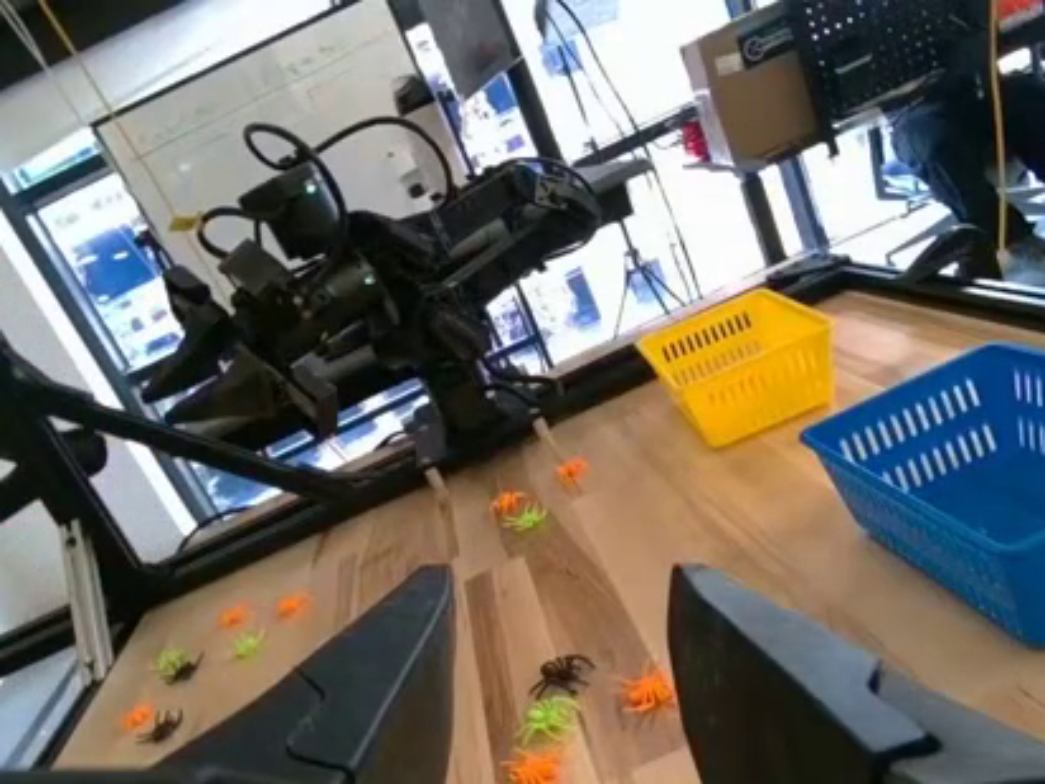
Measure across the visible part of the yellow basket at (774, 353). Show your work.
True size ≈ 10.8 cm
Edge pixels: (674, 397), (830, 329)
Size in the image = √((830 - 674)² + (397 - 329)²) = 170 px
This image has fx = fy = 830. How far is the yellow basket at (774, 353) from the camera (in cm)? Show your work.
Distance = focal length × true size / size in the image = 830 × 10.8 / 170 = 52.7 cm
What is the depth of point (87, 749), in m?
0.575
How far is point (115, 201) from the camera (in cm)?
306.6
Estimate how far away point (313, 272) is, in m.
0.660
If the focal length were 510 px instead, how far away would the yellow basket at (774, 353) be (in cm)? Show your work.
Distance = focal length × true size / size in the image = 510 × 10.8 / 170 = 32.4 cm
